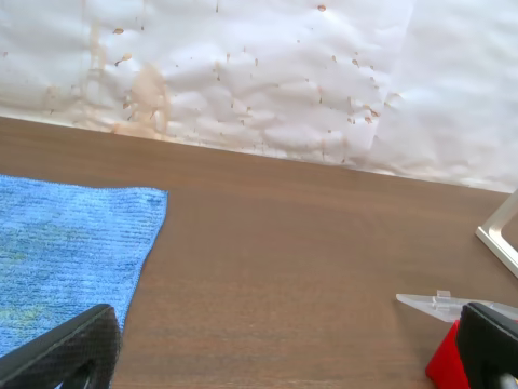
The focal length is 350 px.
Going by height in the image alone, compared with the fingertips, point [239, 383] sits lower.
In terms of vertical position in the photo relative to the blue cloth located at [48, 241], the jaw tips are further down.
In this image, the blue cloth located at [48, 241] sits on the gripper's left.
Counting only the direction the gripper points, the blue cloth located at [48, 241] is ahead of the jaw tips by 7.7 in.
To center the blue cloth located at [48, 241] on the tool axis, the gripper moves 9.3 in left and 4.5 in down.
